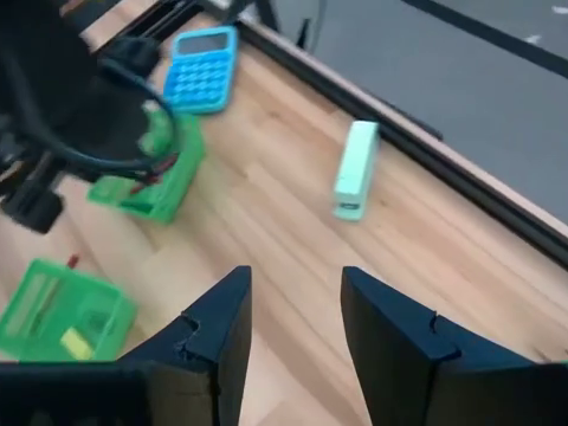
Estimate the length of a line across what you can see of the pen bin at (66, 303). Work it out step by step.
Actual size ≈ 15.5 cm
Edge pixels: (12, 300), (124, 346)
Size in the image = √((124 - 12)² + (346 - 300)²) = 121 px
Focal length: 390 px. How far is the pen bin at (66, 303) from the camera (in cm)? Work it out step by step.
Distance from the camera = focal length × actual size / size in the image = 390 × 15.5 / 121 = 50.0 cm
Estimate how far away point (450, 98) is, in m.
1.441
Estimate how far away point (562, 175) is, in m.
1.221
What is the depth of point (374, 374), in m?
0.083
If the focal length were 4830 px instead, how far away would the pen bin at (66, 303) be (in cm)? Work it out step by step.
Distance from the camera = focal length × actual size / size in the image = 4830 × 15.5 / 121 = 618.7 cm
